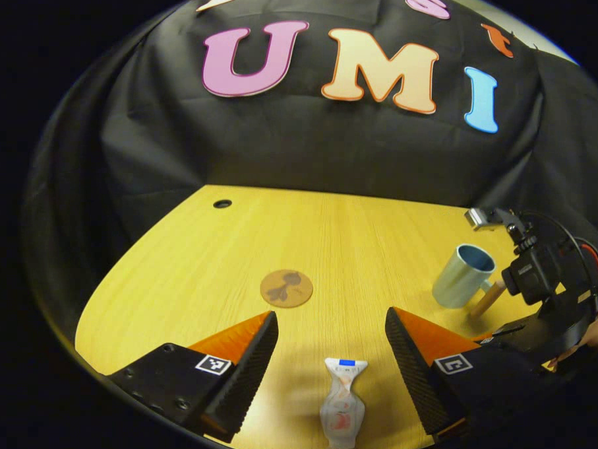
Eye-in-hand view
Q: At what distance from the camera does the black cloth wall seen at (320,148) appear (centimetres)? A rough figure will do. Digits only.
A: 59
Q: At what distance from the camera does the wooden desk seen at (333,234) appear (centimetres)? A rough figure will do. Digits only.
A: 48
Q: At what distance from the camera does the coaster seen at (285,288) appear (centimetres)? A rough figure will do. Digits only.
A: 33
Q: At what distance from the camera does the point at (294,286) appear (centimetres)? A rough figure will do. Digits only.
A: 33
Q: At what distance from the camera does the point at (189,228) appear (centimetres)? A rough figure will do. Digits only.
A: 47
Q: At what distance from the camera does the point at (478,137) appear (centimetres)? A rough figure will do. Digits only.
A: 46
